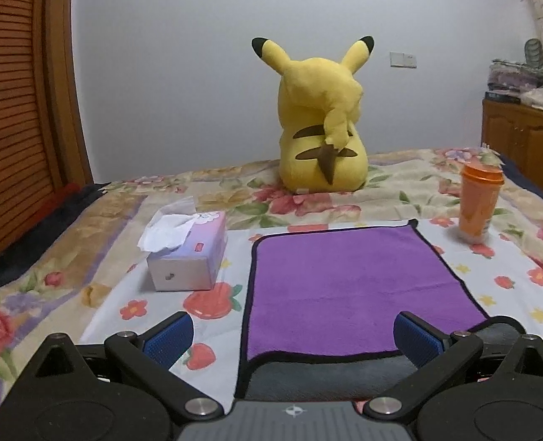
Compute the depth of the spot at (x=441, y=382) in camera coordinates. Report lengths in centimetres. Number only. 6.1
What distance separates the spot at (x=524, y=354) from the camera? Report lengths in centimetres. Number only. 6.5
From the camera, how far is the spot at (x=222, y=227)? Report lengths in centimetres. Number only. 50.7
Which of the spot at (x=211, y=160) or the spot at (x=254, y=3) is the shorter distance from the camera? spot at (x=254, y=3)
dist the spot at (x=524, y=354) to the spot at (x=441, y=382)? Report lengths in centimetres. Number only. 3.5
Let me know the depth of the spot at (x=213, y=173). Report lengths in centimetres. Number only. 102.4
